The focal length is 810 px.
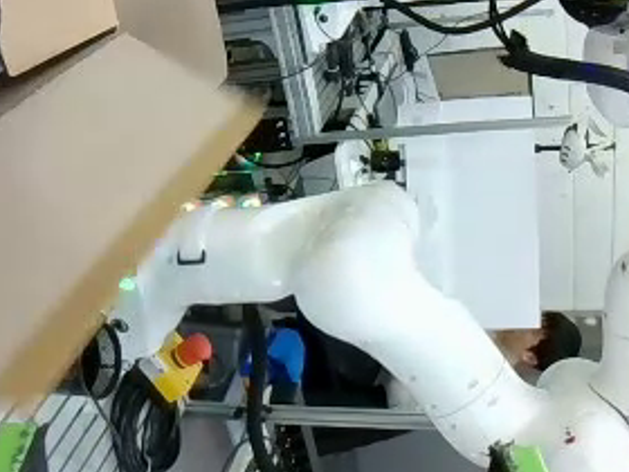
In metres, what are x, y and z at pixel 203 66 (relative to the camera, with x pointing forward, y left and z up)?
(0.980, 0.134, 0.209)

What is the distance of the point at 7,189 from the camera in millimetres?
434

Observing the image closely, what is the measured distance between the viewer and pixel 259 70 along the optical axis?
2004 millimetres

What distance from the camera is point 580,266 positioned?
352.0cm

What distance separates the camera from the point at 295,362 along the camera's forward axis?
2239mm

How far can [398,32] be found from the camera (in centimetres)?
263.2

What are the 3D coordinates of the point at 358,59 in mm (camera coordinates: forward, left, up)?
(2196, -125, 481)

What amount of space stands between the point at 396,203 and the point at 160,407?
44.9cm

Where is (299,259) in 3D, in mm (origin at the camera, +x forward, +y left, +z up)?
(855, 15, -25)

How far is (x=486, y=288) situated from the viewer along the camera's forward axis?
2.057 m

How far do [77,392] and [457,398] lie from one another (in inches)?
15.50

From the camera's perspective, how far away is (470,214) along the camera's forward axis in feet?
6.643

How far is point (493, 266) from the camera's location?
2.041 m

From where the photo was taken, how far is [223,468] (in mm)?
1145

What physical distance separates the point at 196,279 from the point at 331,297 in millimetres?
171
